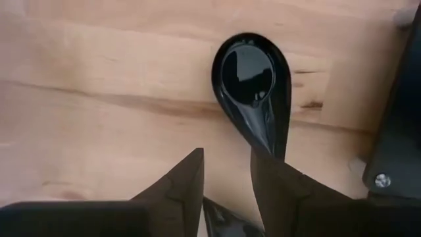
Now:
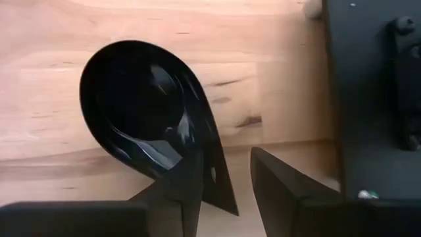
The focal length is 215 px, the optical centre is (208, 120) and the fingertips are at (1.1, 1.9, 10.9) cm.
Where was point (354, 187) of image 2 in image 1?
[376, 171]
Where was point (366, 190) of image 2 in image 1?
[385, 174]
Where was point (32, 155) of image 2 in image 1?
[159, 96]
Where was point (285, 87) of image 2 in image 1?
[350, 85]
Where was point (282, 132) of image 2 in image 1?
[335, 118]
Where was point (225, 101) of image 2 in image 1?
[299, 86]
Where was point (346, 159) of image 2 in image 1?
[377, 151]
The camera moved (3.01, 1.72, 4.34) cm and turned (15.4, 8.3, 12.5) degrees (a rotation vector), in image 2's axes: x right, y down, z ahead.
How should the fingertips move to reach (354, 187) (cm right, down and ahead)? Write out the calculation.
Match in image 1: (376, 171)
Lens distortion: small
With the camera's turn undone = (376, 171) rotated by (-15.4, -8.3, -12.5) degrees = (354, 193)
Shift in y = 193 − 187 = 6 px, too small to triangulate
Depth ≈ 9.7 cm
Right of the camera ≈ 6.7 cm
Down from the camera ≈ 3.1 cm
From the fingertips = (right, down, depth) − fingertips = (6.7, 3.1, 9.7) − (1.1, 1.9, 10.9) = (5.6, 1.2, -1.2) cm
Between the fingers? no
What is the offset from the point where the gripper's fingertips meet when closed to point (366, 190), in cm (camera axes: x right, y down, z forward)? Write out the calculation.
Match in image 1: (385, 174)
Lens distortion: small
With the camera's turn undone = (385, 174) rotated by (-15.4, -8.3, -12.5) degrees = (362, 194)
Shift in x = 362 − 366 = -4 px, too small to triangulate
Depth ≈ 9.7 cm
Right of the camera ≈ 7.3 cm
Down from the camera ≈ 3.2 cm
From the fingertips = (right, down, depth) − fingertips = (7.3, 3.2, 9.7) − (1.1, 1.9, 10.9) = (6.2, 1.3, -1.2) cm
Between the fingers? no
